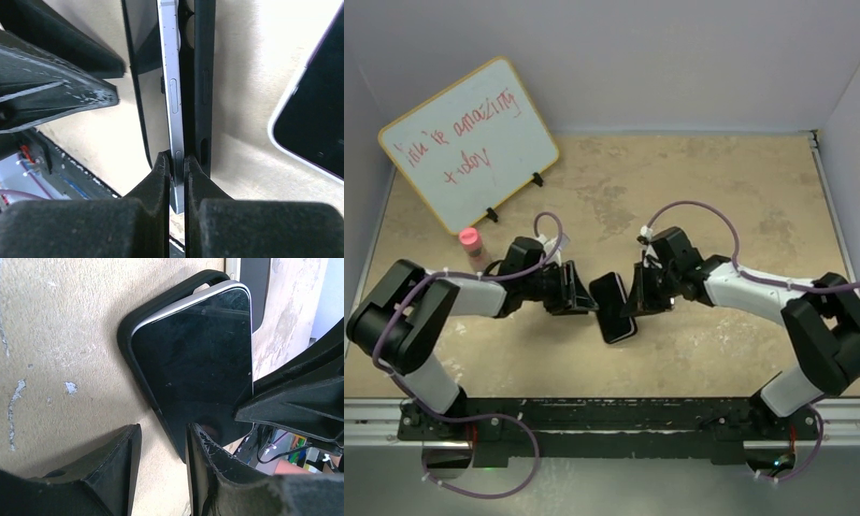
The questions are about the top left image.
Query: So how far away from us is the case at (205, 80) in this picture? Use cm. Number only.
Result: 11.2
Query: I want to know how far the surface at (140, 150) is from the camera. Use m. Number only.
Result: 0.230
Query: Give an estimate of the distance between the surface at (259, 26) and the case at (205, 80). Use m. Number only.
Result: 0.040
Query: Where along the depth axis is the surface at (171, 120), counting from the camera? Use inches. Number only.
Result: 4.3
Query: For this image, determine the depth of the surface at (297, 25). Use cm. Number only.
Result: 10.6
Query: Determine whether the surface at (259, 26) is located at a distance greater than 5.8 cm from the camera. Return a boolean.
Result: True
